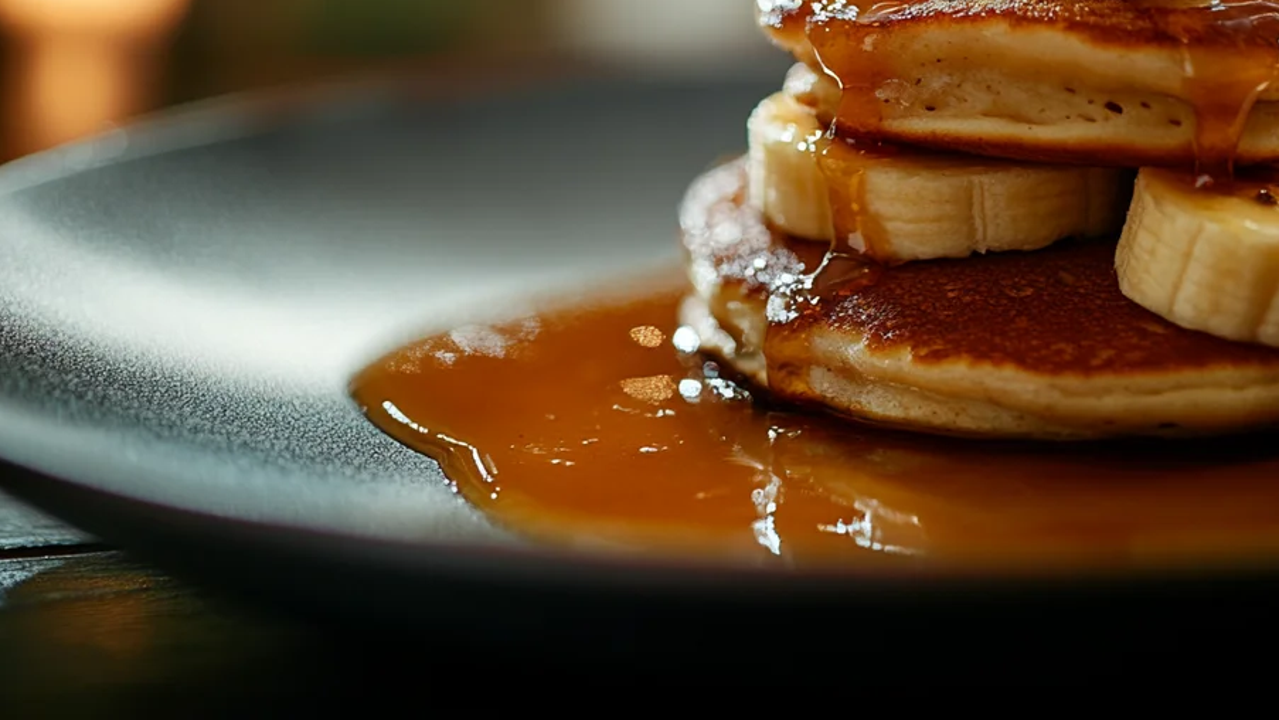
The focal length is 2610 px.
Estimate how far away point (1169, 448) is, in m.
0.26
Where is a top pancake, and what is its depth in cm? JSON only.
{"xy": [1130, 61], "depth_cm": 26.3}
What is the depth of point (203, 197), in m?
0.34
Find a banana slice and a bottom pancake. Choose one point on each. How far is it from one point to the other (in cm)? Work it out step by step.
Banana slice: at (914, 192), depth ≈ 27.9 cm
Bottom pancake: at (1102, 338), depth ≈ 26.7 cm
Difference across the image ≈ 2.4 cm
Depth difference = 27.9 − 26.7 = 1.2 cm
Straight-line distance = √(difference across the image² + depth difference²) = √(2.4² + 1.2²) = 2.7 cm
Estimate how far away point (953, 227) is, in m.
0.28
